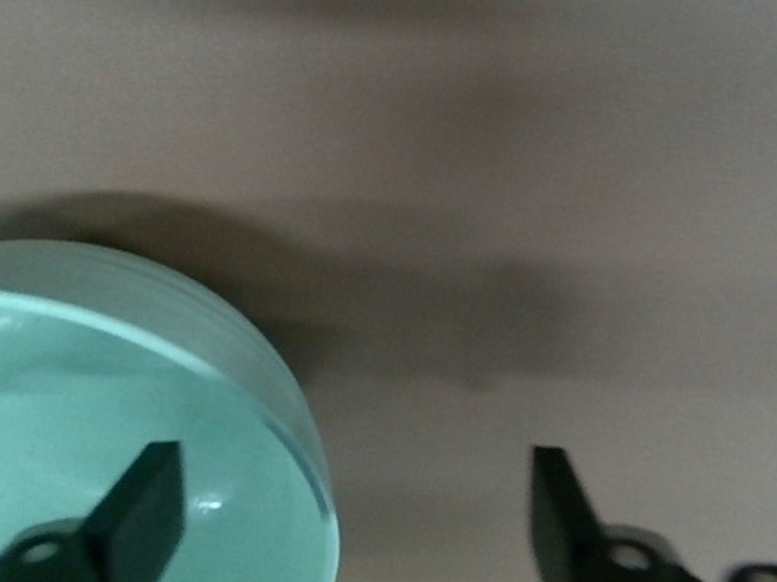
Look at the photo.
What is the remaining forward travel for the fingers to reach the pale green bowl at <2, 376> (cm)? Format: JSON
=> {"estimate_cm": 2.5}
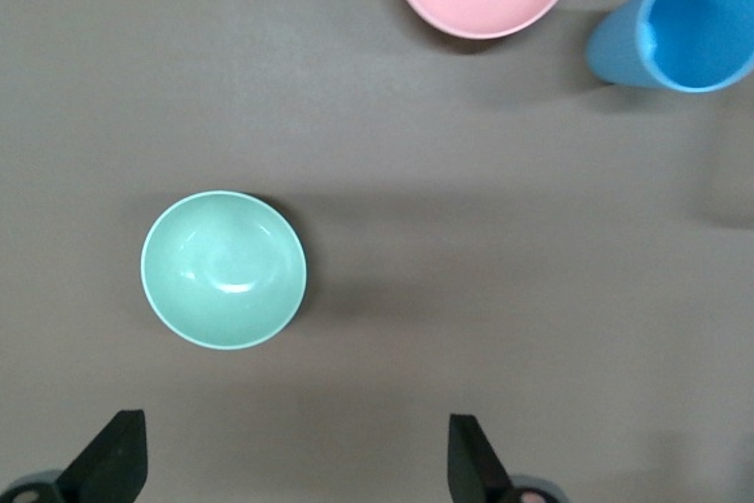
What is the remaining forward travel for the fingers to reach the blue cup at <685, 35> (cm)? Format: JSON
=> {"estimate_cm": 24.2}
